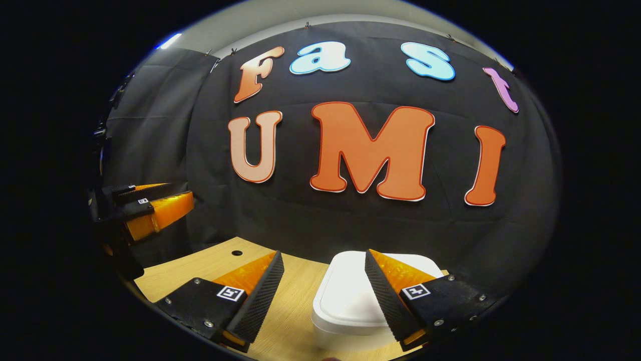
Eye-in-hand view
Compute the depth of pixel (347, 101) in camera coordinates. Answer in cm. 37.3 cm.
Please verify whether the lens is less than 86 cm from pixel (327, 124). Yes.
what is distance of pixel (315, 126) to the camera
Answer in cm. 41.9 cm.
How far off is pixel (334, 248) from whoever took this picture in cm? 52.0 cm.
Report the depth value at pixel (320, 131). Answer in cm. 41.8 cm.
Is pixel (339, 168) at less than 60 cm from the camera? Yes.
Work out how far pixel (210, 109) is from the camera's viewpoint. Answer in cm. 50.1 cm.
